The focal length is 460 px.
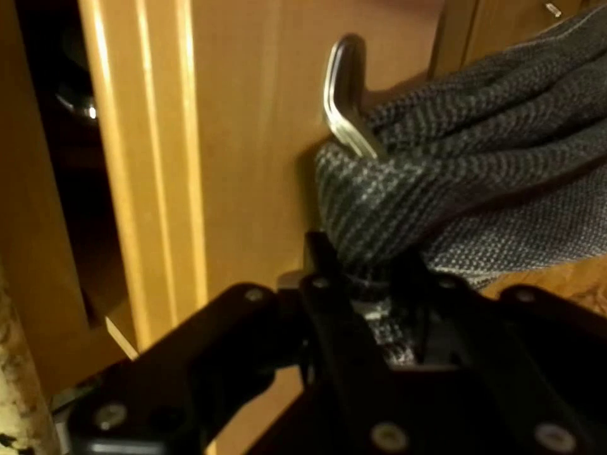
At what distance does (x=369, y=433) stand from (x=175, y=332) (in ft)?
0.169

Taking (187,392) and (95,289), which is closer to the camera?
(187,392)

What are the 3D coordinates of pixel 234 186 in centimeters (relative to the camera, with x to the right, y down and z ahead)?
(-2.2, -1.3, 14.8)

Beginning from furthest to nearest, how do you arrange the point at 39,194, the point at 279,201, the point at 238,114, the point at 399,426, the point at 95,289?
1. the point at 95,289
2. the point at 39,194
3. the point at 279,201
4. the point at 238,114
5. the point at 399,426

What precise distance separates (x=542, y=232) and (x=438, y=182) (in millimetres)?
46

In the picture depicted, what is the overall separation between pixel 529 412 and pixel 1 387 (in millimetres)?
260

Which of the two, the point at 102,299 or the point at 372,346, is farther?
the point at 102,299

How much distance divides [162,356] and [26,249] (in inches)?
7.82

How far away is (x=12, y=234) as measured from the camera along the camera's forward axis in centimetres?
24.0

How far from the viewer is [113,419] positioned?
0.258 ft

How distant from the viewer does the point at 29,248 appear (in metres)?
0.250

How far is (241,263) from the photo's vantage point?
0.541 ft

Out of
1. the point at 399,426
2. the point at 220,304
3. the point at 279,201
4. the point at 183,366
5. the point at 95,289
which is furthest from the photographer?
the point at 95,289

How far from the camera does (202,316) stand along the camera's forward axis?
11.0 cm

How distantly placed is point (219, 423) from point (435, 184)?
0.087m

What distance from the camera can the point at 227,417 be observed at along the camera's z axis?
4.24 inches

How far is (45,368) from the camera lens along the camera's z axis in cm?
29.3

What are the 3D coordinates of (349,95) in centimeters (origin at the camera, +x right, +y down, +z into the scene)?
(1.5, -4.3, 15.1)

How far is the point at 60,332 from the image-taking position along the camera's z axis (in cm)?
28.9

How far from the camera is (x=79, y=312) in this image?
0.962ft

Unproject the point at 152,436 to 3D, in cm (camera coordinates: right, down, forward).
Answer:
(-2.7, 3.7, 8.1)

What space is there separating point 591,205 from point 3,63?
246 millimetres
